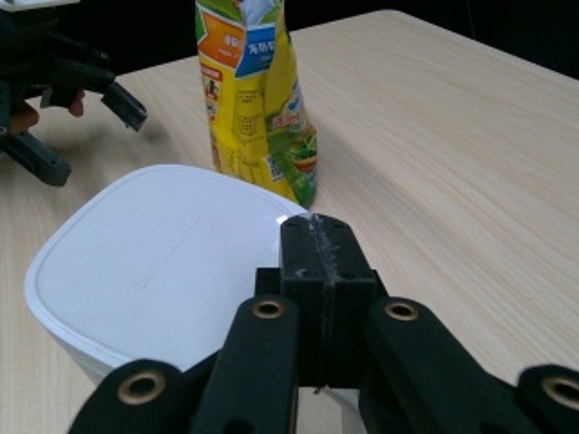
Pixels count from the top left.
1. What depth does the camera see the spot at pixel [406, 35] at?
54.6cm
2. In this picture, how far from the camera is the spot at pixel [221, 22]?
23.7cm
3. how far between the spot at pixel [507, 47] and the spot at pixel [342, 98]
110.6cm
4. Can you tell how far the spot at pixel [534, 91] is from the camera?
42.4cm
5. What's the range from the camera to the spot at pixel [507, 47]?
124.6cm
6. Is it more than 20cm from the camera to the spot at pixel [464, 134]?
yes
